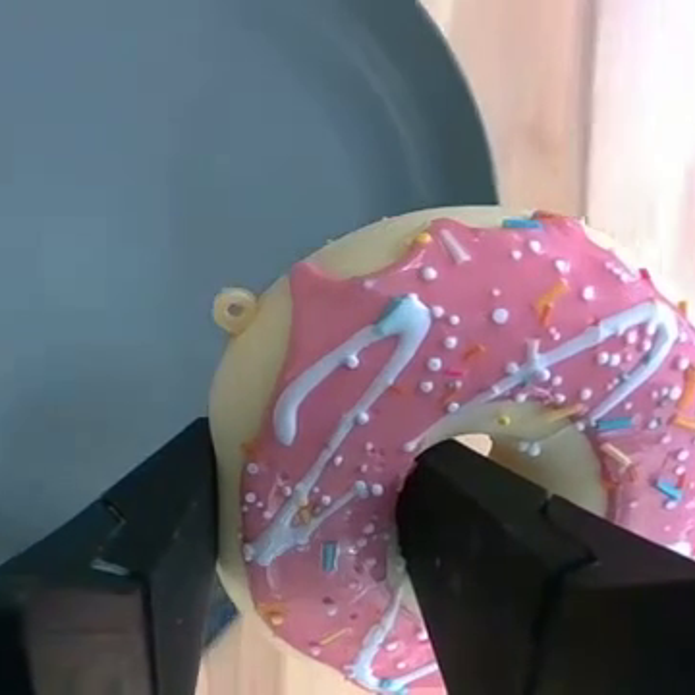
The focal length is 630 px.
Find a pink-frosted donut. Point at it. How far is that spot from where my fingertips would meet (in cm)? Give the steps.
Where the fingertips would meet: pixel (319, 455), depth ≈ 10.9 cm
Pink-frosted donut: pixel (506, 329), depth ≈ 8.4 cm
Ahead = object depth - fingertip depth = 8.4 - 10.9 = -2.5 cm
Right of the fingertips ≈ 2.3 cm
Down from the fingertips ≈ -2.1 cm
Total distance = sqrt(ahead^2 + right^2 + down^2) = sqrt((-2.5)^2 + 2.3^2 + (-2.1)^2) = 4.0 cm
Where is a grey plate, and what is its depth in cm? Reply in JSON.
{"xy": [43, 165], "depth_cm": 17.9}
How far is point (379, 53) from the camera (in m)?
0.183
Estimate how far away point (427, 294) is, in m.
0.084
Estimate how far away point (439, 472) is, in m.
0.086
